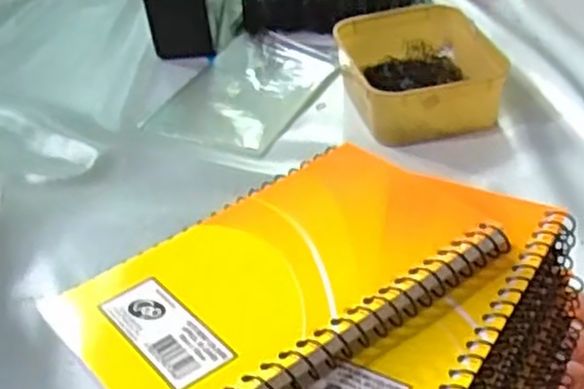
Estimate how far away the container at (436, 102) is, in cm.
83.4
